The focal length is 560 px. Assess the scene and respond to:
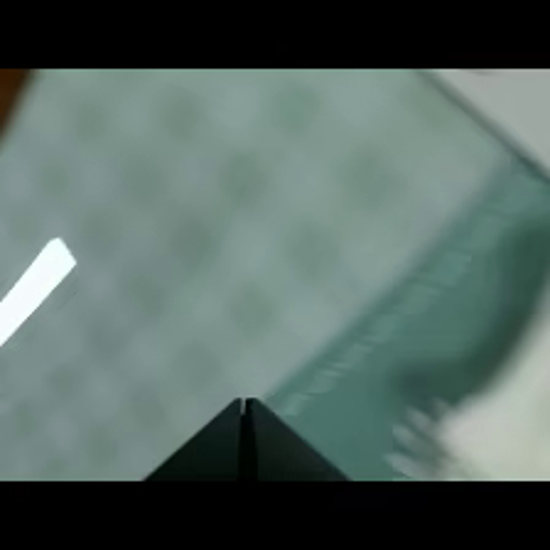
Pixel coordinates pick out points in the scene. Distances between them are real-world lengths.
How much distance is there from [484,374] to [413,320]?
0.200 feet

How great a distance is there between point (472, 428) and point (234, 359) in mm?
202

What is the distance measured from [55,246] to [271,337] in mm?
260

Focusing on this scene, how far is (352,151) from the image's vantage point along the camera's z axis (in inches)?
17.01

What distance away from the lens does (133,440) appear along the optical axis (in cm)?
55.5

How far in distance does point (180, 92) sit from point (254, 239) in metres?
0.157

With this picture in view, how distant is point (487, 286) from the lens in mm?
392

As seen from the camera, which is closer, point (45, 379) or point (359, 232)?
point (359, 232)

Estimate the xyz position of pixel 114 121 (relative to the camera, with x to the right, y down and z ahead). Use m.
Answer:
(-0.123, -0.181, 0.554)

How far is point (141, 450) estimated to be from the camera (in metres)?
0.551

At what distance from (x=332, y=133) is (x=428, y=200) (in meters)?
0.091

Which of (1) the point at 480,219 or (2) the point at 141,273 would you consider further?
(2) the point at 141,273

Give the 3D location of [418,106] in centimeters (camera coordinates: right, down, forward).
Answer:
(13.0, -14.4, 40.8)

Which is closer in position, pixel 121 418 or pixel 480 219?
pixel 480 219

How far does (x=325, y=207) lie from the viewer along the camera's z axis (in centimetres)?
44.8

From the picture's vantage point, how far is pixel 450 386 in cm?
40.6

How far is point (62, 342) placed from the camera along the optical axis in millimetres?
601

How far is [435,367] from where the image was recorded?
411 mm

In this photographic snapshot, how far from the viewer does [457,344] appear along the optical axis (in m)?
0.403

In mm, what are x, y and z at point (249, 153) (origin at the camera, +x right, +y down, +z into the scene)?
(9, -132, 487)

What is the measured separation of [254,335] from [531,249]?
225mm
